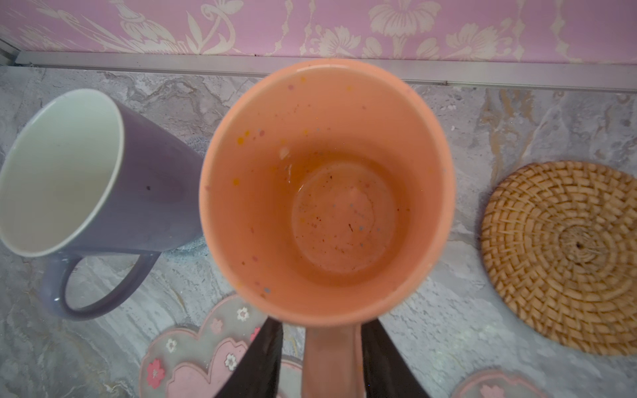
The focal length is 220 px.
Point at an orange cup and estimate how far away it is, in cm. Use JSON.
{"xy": [328, 187], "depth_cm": 17.0}
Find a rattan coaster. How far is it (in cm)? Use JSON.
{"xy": [560, 220], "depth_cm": 14.1}
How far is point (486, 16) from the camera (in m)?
0.165
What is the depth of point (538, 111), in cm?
16.4
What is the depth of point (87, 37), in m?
0.293
